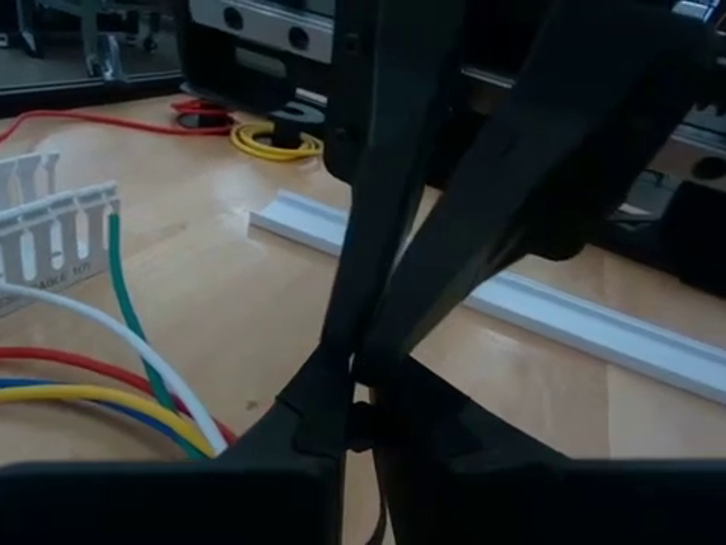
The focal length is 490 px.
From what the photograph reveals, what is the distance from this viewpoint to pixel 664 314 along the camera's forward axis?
377 mm

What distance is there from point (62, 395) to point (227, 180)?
24.0 centimetres

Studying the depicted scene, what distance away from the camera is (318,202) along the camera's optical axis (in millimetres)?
390

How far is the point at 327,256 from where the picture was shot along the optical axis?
0.318 m

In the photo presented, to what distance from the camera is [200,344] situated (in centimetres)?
22.0

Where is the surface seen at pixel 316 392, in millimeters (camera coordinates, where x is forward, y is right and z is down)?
(78, -7, 19)

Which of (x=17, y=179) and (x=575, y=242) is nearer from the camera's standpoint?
(x=575, y=242)

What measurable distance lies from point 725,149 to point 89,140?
0.409 meters

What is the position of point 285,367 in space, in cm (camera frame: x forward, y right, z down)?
(22.3, -3.6, 4.3)

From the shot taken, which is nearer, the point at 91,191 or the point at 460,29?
the point at 460,29

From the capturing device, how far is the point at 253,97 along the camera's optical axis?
14.8 cm

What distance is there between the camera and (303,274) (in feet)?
0.962

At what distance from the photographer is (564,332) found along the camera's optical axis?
30.2 cm

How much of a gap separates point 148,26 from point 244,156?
409.0 cm

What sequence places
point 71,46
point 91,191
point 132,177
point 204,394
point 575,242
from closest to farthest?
1. point 575,242
2. point 204,394
3. point 91,191
4. point 132,177
5. point 71,46

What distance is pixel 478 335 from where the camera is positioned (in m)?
0.288

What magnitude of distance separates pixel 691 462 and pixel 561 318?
296 mm

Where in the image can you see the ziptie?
(381, 518)
